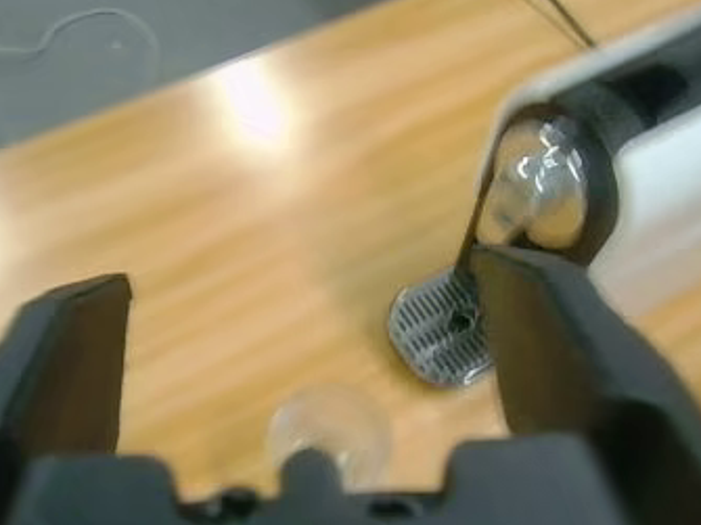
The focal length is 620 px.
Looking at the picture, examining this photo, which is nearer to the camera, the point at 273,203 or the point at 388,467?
the point at 388,467

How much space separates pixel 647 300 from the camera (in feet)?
1.529

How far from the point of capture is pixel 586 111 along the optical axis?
31.5cm

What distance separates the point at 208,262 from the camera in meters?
0.513

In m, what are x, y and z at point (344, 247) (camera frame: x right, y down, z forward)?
(-0.006, -0.012, 0.526)

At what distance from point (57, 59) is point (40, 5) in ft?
0.833

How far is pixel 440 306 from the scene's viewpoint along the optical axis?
18.52 inches

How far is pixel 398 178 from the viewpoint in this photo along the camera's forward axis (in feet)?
1.864

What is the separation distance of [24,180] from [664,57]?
50.2cm

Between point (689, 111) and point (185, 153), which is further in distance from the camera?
point (185, 153)

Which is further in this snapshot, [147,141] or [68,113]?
[68,113]

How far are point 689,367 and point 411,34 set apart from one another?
412mm

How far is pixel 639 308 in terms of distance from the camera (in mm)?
470

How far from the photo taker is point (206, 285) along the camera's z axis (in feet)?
1.644

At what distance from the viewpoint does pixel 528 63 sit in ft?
2.130

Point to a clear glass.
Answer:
(325, 434)

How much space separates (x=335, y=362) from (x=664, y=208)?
24.4 centimetres

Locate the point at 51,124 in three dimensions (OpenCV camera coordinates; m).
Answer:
(-0.776, -0.358, 1.598)
